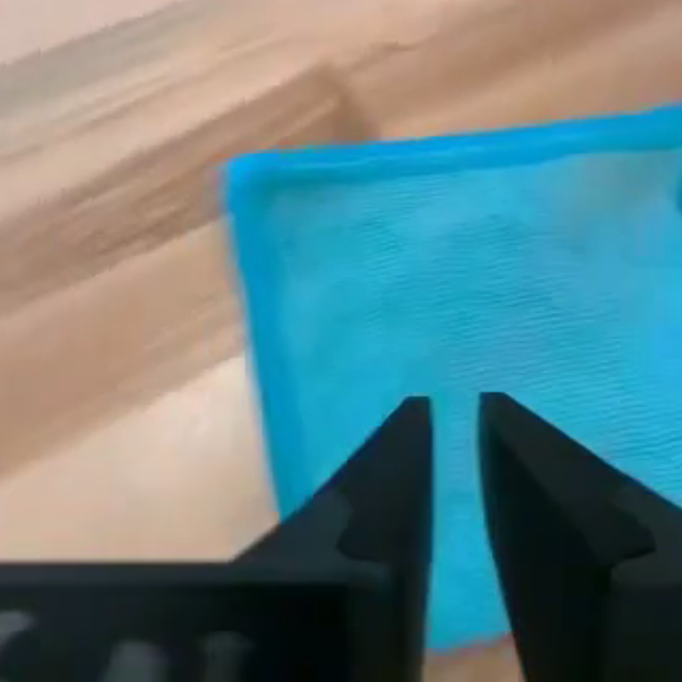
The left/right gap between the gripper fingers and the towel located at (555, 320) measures 4 cm to the right.
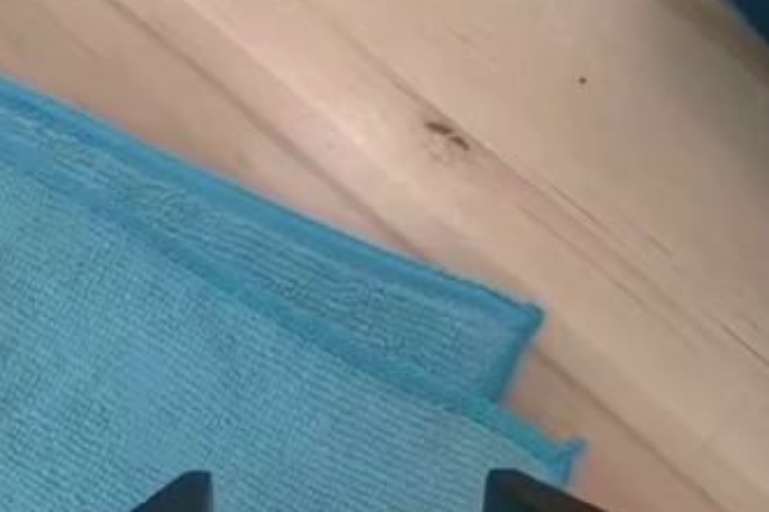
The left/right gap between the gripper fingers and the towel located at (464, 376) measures 3 cm to the right.
